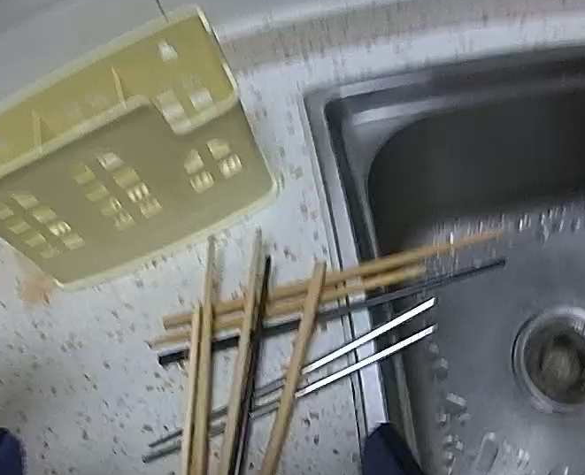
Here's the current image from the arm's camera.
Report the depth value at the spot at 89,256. 38.0 centimetres, roughly.
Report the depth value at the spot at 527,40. 44.9 centimetres, roughly.
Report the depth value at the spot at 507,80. 43.9 centimetres, roughly.
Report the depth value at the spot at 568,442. 45.1 centimetres, roughly.
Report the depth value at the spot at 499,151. 49.3 centimetres, roughly.
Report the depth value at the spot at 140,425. 34.0 centimetres, roughly.
